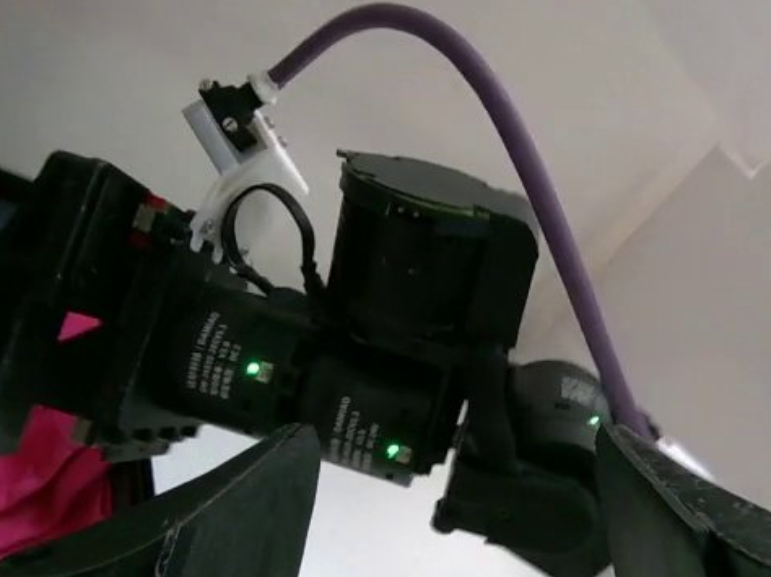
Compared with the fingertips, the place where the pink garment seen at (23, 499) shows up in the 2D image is lower.
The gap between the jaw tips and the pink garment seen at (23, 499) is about 353 mm.
